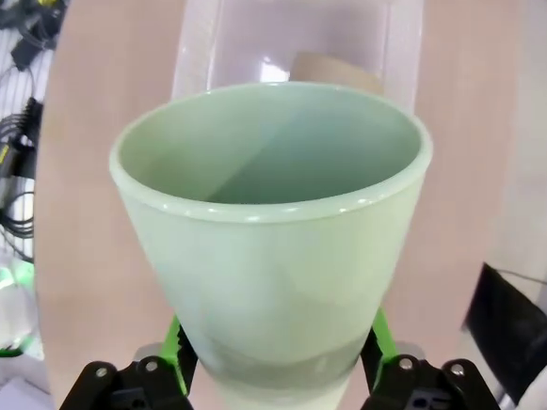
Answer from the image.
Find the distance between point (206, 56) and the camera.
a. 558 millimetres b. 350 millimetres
b
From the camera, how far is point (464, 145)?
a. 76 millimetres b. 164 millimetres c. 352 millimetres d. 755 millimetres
c
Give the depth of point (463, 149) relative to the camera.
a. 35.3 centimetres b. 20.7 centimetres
a
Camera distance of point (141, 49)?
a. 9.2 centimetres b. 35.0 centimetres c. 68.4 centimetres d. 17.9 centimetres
b
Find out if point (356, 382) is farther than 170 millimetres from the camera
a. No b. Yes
b
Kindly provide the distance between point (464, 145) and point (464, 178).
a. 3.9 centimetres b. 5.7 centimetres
a
